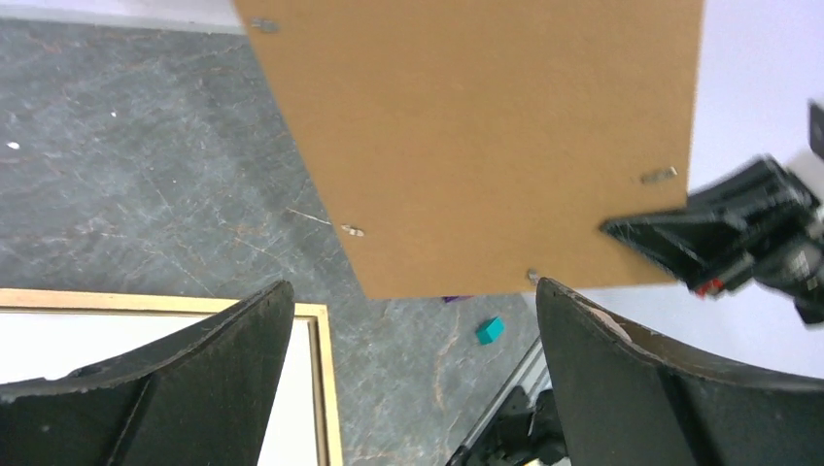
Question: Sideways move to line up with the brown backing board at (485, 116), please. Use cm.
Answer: right by 5.2 centimetres

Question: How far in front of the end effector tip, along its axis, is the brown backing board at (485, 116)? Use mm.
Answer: approximately 182 millimetres

